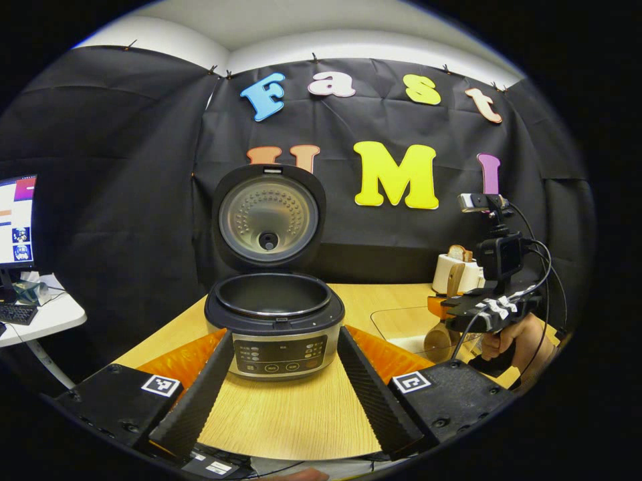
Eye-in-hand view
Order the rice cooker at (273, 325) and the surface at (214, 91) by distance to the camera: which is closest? the rice cooker at (273, 325)
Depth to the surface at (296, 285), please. about 39 cm
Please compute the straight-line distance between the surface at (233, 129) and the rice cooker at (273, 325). about 98 cm
